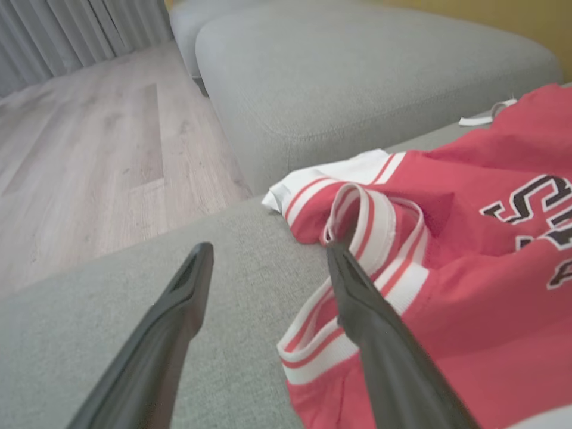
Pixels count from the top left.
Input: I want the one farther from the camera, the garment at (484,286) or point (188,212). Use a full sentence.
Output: Of the garment at (484,286) and point (188,212), the one sitting further away is point (188,212).
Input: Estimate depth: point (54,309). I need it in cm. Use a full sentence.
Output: Point (54,309) sits 22.9 cm from the camera.
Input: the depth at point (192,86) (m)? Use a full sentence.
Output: The distance from the camera to point (192,86) is 1.716 m.
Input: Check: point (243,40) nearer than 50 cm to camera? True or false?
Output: false
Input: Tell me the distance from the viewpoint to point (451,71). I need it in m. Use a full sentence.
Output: In camera coordinates, point (451,71) has a depth of 0.478 m.
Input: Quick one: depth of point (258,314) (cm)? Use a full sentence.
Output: Along the camera's viewing axis, point (258,314) is 18.4 cm out.
